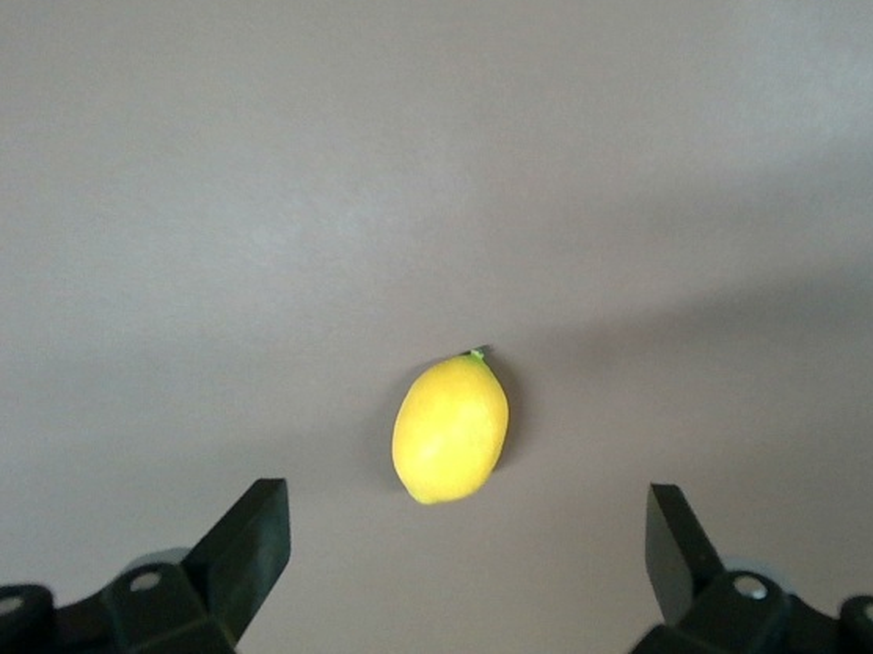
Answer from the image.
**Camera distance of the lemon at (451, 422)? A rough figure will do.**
It's 33 cm away.

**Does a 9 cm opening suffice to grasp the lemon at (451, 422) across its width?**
Yes

